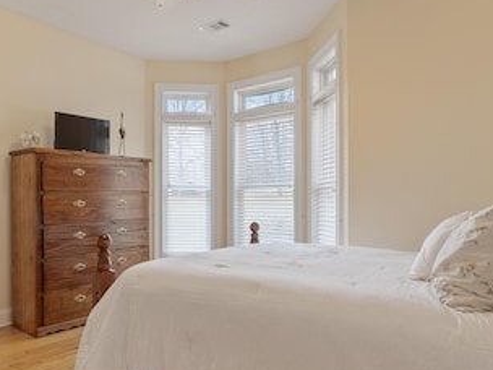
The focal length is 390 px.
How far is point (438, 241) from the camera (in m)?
1.628
